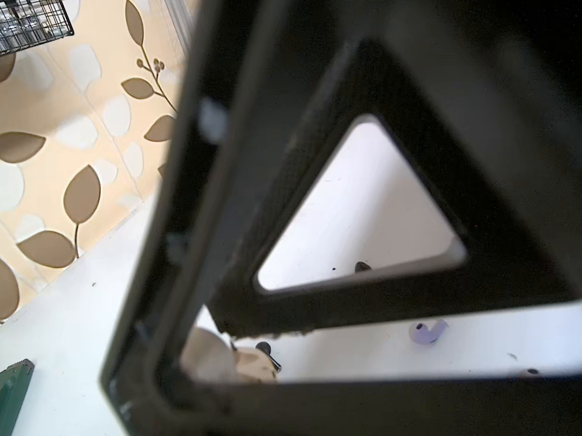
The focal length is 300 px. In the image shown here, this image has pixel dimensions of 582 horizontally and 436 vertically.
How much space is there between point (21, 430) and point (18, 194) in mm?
380

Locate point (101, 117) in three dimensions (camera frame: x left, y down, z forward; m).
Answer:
(0.406, -0.204, 0.597)

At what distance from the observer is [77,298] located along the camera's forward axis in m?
0.436

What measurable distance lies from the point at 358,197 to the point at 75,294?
0.480 m

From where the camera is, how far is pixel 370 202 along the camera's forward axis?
44.7 cm

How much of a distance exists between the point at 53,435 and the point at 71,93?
0.556 meters

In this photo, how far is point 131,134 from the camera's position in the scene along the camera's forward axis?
0.659 m

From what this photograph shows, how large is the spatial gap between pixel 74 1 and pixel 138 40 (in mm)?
140

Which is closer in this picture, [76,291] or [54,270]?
[76,291]

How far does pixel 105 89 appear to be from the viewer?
602mm

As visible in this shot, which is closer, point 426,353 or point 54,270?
point 426,353

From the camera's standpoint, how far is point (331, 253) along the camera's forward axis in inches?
15.19

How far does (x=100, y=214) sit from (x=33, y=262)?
155mm

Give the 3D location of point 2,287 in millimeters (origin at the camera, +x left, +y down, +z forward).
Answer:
(515, 116, 453)

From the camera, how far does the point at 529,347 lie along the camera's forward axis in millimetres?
260

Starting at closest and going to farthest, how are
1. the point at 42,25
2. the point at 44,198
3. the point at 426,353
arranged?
the point at 426,353 < the point at 42,25 < the point at 44,198

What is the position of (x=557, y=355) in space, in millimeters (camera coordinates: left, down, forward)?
(-189, 95, 253)

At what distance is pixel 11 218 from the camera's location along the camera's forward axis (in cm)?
46.2

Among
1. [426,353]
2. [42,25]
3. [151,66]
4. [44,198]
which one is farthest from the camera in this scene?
[151,66]

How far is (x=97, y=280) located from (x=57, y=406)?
0.690 ft

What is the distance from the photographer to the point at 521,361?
25.3cm

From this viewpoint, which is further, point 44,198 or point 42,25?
point 44,198

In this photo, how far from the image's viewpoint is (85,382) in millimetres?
309
